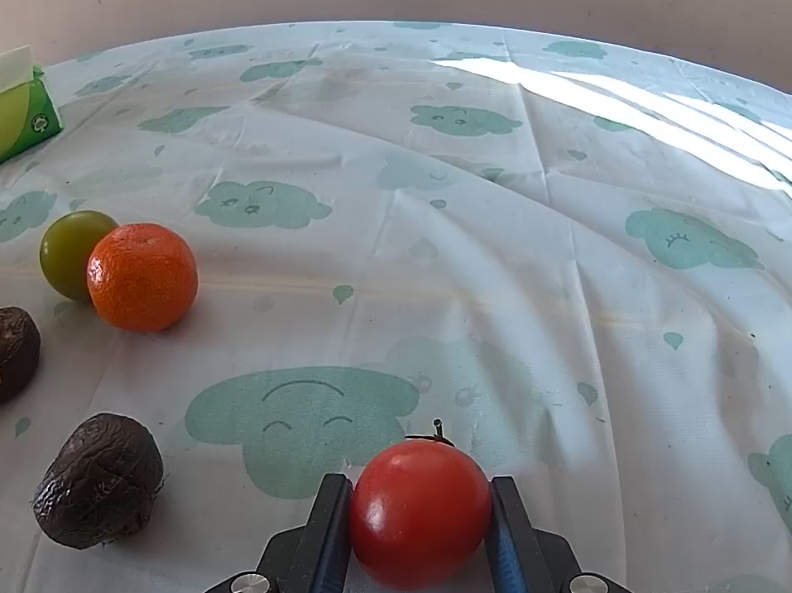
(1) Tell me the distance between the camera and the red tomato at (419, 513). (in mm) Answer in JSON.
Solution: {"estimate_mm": 98}
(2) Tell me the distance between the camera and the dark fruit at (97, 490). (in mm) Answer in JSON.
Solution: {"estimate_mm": 101}
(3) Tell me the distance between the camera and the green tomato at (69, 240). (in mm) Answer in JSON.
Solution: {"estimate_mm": 157}
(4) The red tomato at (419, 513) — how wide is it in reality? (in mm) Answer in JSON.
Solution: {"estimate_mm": 32}
